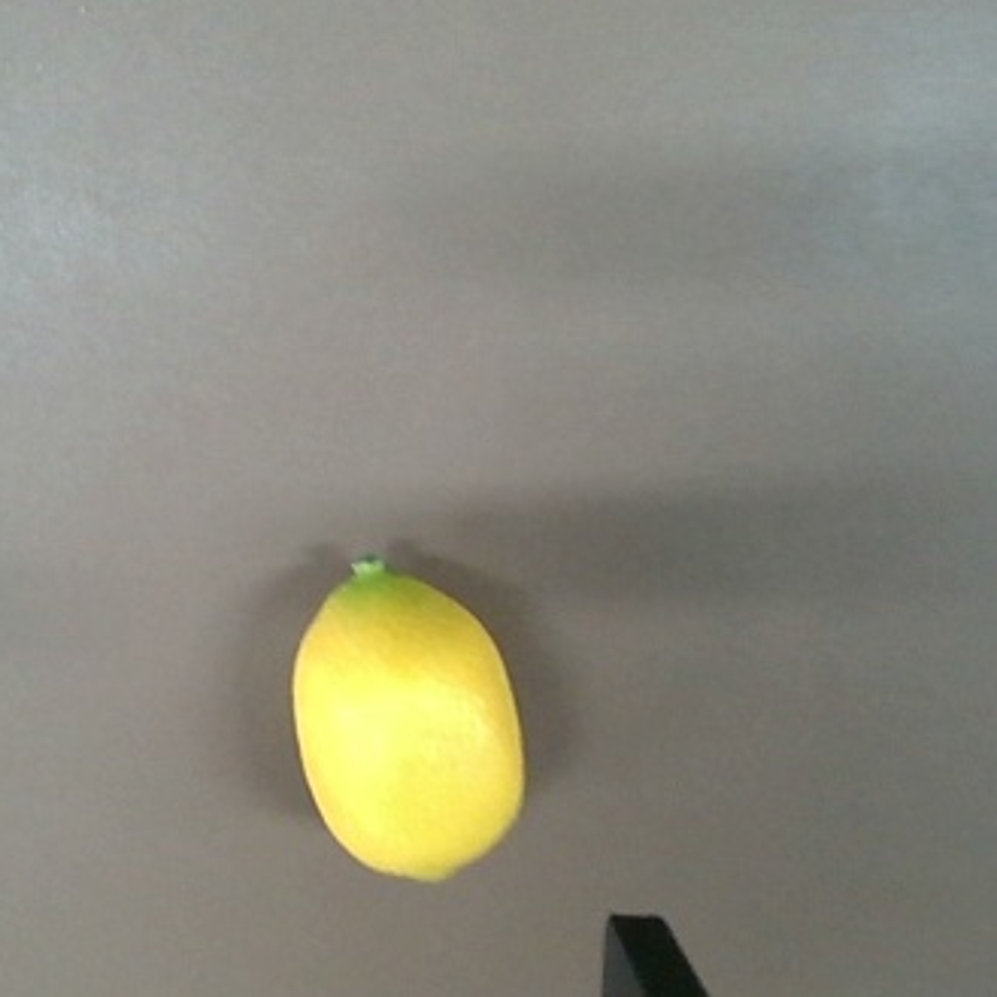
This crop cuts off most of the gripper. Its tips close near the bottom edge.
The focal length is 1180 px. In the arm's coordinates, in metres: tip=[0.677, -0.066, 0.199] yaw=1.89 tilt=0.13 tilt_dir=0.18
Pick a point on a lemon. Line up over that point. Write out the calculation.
Lemon: pixel (401, 695)
Where the gripper would land: (307, 624)
Gap right in the picture ≈ 0.025 m
Gap up in the picture ≈ -0.013 m
Picture right, in the arm's axes = (cos(yaw), sin(yaw)) = (cos(1.89), sin(1.89)) = (-0.314, 0.949)
Picture up, in the arm's axes = (-sin(yaw), cos(yaw)) = (-0.949, -0.314)
Move = gap right * picture right + gap up * picture up = 0.025 * (-0.314, 0.949) + (-0.013) * (-0.949, -0.314) = (0.004, 0.028) m
Goal = tip + move = (0.677, -0.066) + (0.004, 0.028) = (0.681, -0.038) m
Distance to move = sqrt(0.004^2 + 0.028^2) = 0.028 m
Lined up already (within 0.02 m)? 0.028 >= 0.02, so no
